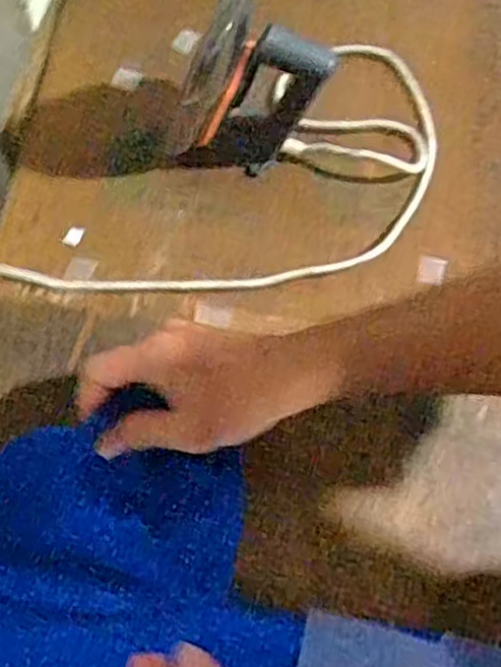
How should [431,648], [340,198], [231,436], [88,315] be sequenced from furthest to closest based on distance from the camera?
[340,198] → [88,315] → [431,648] → [231,436]

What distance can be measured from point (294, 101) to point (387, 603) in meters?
0.396

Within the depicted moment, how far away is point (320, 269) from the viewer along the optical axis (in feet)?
2.059

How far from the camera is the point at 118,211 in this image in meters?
0.652

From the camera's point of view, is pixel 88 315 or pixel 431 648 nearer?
pixel 431 648

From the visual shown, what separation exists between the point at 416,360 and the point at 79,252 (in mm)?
318

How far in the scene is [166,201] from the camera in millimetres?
654

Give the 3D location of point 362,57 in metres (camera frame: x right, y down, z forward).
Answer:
(0.107, -0.263, 0.698)

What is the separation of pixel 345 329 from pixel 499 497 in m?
0.212

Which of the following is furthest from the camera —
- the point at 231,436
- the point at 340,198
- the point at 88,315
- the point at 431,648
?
the point at 340,198

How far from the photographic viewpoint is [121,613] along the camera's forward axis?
0.537 m

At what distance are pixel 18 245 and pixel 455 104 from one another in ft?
1.385

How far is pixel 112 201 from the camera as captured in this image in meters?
0.655

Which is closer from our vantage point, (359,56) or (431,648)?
(431,648)

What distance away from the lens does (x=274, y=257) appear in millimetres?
644

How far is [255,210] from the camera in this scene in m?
0.659

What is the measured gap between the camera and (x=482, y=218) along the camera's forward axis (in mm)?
659

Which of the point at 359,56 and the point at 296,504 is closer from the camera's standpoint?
the point at 296,504

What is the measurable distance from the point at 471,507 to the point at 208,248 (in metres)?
0.284

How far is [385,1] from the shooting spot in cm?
75.0

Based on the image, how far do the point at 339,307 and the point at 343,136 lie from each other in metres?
0.166

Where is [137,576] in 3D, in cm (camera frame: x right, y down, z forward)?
(-8.0, 16.7, 54.2)

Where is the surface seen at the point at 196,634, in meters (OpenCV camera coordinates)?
(-0.038, 0.199, 0.529)
